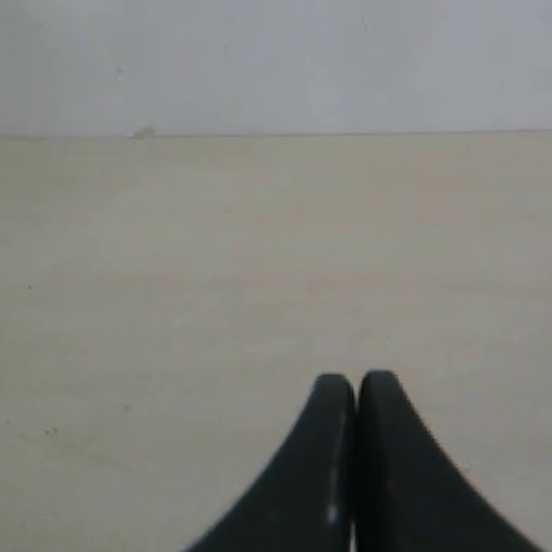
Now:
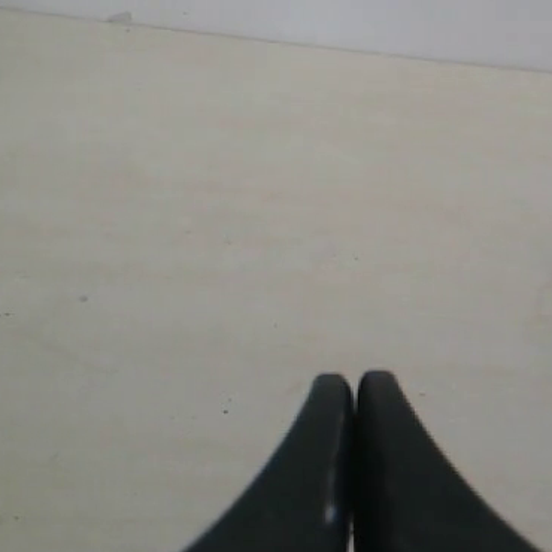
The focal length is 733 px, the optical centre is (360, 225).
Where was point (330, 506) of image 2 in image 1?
on the gripper
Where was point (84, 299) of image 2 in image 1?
[126, 407]
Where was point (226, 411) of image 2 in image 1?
hidden
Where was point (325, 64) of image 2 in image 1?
[339, 151]
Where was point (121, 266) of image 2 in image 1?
[159, 371]
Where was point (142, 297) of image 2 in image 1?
[181, 399]
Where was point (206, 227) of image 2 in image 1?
[237, 323]
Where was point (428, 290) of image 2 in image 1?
[458, 361]
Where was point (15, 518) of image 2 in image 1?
out of view
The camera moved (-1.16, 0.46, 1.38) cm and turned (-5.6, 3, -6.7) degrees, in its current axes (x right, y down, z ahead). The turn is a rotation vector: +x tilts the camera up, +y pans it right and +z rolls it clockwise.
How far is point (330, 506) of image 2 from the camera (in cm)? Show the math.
Same point in image 1: it moves with the camera, so can't triangulate
Depth: about 7.8 cm
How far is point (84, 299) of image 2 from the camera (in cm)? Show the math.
Same point in image 1: (126, 407)
Lens distortion: small
Without the rotation = (126, 407) rotated by (5.6, -3, 6.7) degrees = (72, 305)
Parallax in x = 72 - 84 = -12 px
Pixels from centre = 72 - 360 = -288 px
Depth = (focal length * move right - pixels from centre * move ahead) / parallax = (733 * (-1.16) - (-288) * 1.38) / (-12) = (-850.28 - (-397.44)) / (-12) = -452.84 / (-12) = 37.7 cm
